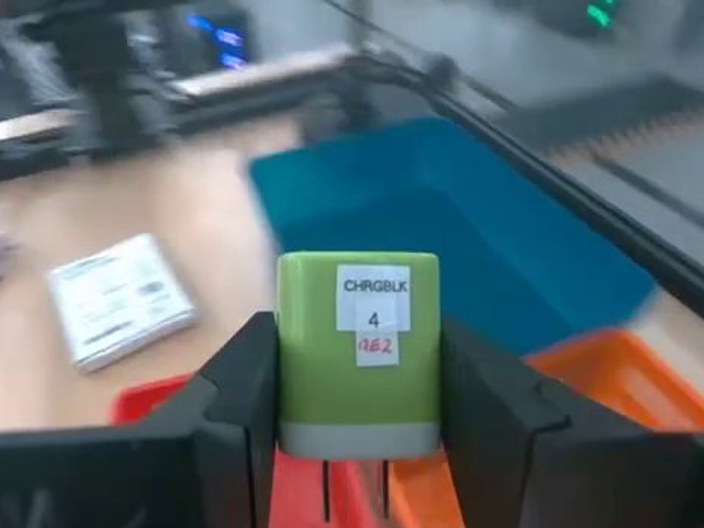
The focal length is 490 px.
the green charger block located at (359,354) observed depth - 9 cm
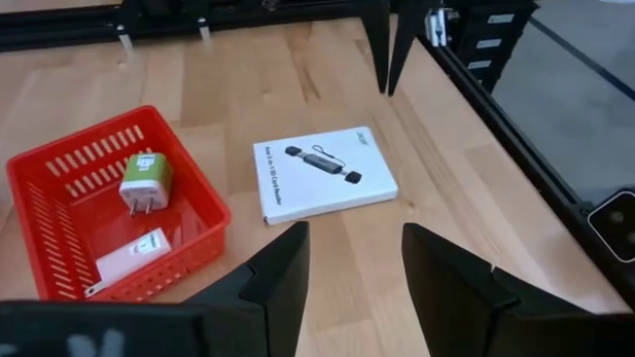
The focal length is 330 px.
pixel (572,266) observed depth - 26 cm
